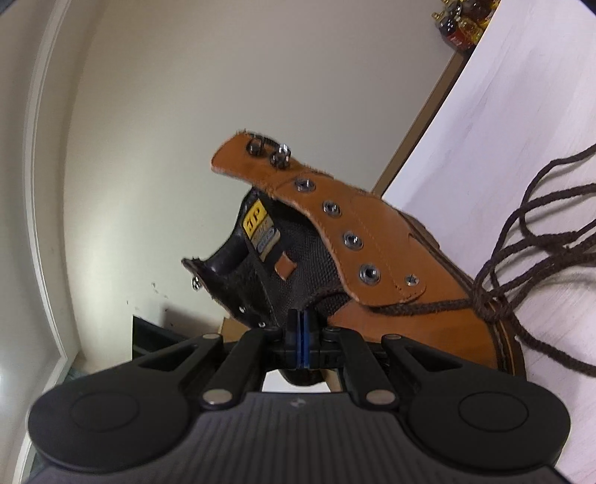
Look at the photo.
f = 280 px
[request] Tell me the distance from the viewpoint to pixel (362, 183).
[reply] 1.78 m
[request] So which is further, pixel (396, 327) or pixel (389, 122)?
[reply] pixel (389, 122)
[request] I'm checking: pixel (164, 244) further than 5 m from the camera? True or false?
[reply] false
